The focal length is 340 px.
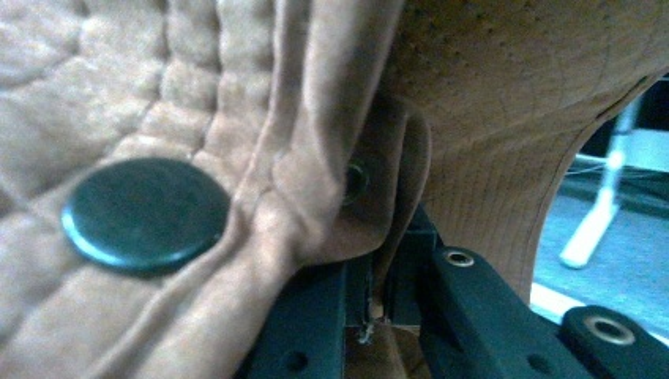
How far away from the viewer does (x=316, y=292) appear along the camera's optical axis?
0.210ft

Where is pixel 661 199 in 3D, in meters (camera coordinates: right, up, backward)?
(1.406, -0.045, -1.462)

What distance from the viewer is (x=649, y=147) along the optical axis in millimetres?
1229

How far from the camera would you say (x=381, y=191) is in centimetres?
7.2

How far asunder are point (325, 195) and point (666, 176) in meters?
2.148

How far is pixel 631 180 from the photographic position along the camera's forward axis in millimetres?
1603

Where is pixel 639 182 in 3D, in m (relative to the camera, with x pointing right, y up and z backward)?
(1.419, 0.031, -1.579)

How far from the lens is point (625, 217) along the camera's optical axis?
140.3 centimetres

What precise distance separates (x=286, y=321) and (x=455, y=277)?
3.5 cm

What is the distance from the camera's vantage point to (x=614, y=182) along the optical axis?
1.340 meters

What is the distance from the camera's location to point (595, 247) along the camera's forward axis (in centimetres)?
128.8

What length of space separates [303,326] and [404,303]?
35mm

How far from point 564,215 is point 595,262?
0.897 feet

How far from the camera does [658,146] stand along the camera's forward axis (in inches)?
47.69

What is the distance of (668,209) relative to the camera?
1.410 metres

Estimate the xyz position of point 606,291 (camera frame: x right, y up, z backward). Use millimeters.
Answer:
(910, -341, -1135)
